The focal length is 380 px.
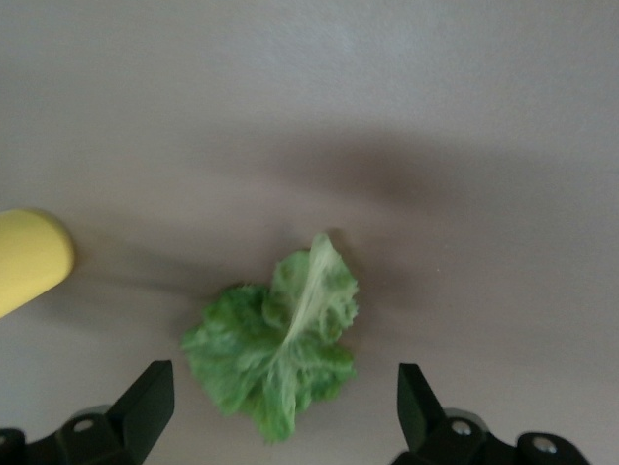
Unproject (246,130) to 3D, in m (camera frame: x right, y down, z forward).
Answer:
(-0.039, -0.063, 0.238)

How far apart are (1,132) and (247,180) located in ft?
0.580

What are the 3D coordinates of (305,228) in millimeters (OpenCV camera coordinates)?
(-3, -3, 254)

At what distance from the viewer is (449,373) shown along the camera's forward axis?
271mm

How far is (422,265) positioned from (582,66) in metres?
0.140

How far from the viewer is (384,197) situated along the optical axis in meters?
0.238

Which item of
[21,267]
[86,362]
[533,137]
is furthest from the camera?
[86,362]

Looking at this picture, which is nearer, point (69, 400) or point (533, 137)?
point (533, 137)

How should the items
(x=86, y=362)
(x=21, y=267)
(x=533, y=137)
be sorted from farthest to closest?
1. (x=86, y=362)
2. (x=21, y=267)
3. (x=533, y=137)

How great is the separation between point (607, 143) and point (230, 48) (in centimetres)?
22.1

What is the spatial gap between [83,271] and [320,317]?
0.185m

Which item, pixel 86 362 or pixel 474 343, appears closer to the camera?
pixel 474 343

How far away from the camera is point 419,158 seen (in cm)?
22.8

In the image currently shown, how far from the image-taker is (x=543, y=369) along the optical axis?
0.849 feet

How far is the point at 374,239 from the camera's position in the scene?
9.78 inches

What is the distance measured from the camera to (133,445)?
0.385ft

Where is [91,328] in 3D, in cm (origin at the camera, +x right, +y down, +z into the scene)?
(-17.6, 7.7, 30.9)

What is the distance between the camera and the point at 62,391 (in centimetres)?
33.6

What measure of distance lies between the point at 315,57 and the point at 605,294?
231 mm

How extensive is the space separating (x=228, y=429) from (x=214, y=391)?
53 mm

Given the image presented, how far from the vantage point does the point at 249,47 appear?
0.222 m

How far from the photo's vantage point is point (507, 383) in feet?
0.874

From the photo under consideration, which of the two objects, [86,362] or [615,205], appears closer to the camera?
[615,205]
